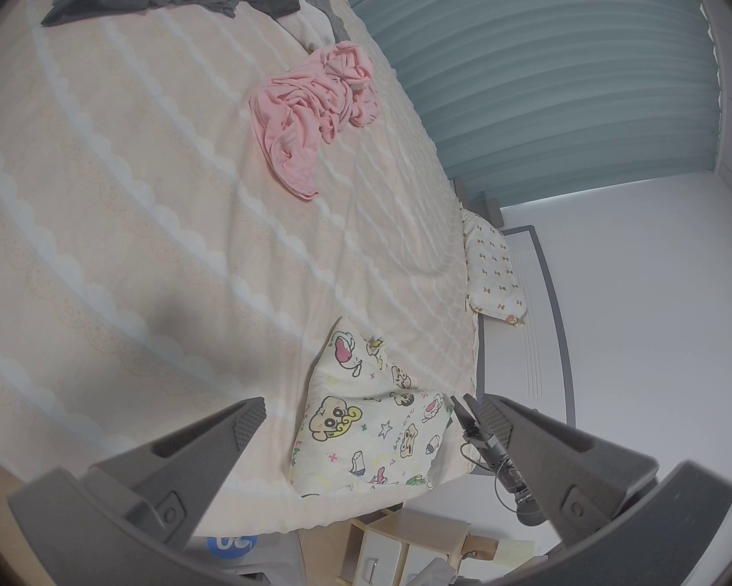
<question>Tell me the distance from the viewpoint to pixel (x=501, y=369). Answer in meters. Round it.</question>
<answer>1.00m</answer>
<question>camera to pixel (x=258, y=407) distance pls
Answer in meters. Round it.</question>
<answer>0.09m</answer>
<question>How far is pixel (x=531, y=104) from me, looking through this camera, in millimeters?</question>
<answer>877mm</answer>
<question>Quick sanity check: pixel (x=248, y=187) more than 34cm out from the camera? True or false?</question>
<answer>false</answer>
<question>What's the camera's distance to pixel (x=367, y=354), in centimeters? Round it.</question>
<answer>28cm</answer>
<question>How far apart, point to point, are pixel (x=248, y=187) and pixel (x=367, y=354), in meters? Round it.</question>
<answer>0.23m</answer>
